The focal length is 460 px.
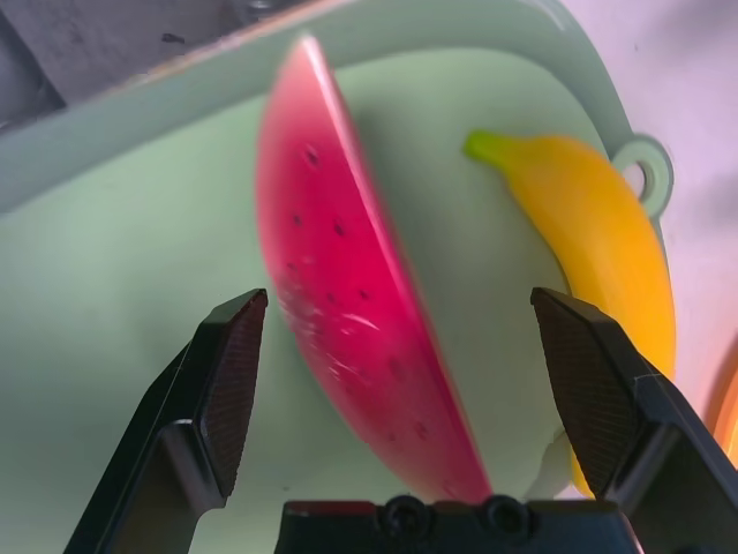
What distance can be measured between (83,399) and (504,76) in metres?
0.18

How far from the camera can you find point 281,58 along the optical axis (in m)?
0.15

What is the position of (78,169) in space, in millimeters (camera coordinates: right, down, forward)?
(-83, -31, 131)

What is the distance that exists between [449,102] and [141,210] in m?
0.11

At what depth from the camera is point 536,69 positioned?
0.558ft

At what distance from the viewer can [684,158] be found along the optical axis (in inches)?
7.78

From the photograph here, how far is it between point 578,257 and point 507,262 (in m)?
0.03

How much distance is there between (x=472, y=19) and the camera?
0.533 ft

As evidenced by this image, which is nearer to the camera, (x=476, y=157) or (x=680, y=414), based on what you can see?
(x=680, y=414)

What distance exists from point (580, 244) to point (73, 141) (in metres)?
0.17

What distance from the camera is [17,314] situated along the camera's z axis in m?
0.13

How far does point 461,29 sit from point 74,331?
0.537 ft

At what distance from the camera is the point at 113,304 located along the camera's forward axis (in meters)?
0.14

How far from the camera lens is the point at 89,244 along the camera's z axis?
0.441ft

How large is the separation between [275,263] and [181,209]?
0.04 meters

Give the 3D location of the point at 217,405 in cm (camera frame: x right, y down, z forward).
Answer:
(-2.7, 2.4, 8.5)

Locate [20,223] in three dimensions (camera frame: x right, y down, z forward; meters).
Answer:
(-0.098, -0.015, 0.129)

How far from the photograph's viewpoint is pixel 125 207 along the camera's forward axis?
13.6 cm

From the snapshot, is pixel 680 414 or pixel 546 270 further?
pixel 546 270

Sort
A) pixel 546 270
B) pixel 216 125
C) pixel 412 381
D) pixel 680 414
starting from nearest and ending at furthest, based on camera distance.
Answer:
pixel 680 414 → pixel 412 381 → pixel 216 125 → pixel 546 270

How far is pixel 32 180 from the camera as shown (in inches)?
5.05

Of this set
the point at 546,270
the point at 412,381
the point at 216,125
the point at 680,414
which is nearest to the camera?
the point at 680,414
